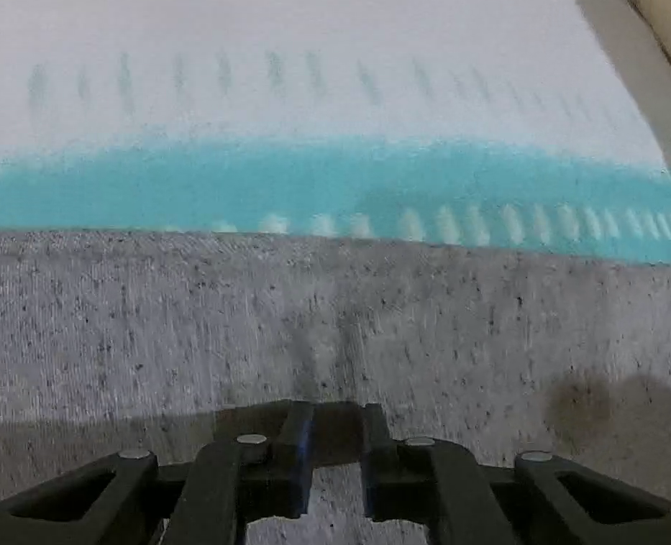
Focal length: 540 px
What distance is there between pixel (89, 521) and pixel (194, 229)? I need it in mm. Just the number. 103
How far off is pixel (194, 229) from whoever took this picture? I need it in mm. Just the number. 156
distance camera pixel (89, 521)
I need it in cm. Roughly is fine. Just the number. 7
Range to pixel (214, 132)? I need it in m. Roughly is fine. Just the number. 0.17
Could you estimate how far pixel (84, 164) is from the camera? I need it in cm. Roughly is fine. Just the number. 15
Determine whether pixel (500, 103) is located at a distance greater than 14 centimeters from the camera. Yes
